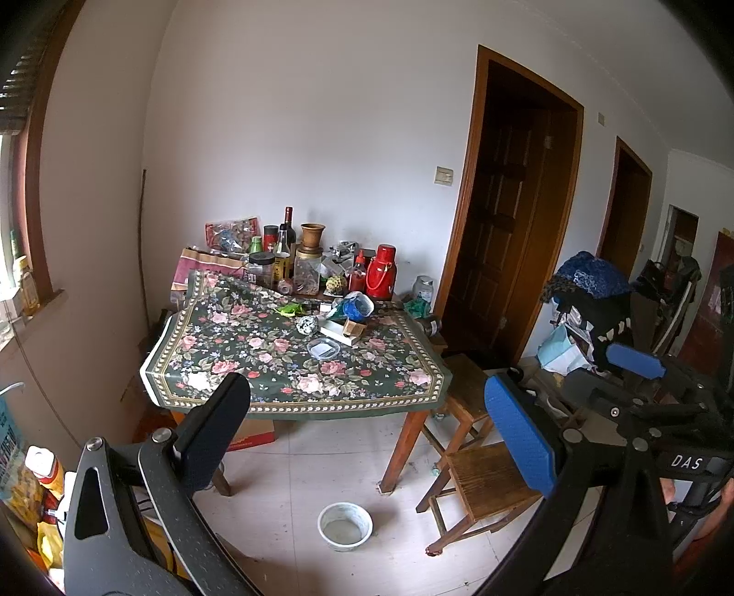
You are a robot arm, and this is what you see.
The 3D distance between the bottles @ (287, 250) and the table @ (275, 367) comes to 20.7 inches.
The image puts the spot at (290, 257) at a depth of 39.4 inches.
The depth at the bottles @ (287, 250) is 39.8 inches.
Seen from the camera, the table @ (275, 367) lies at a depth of 24.2 inches.
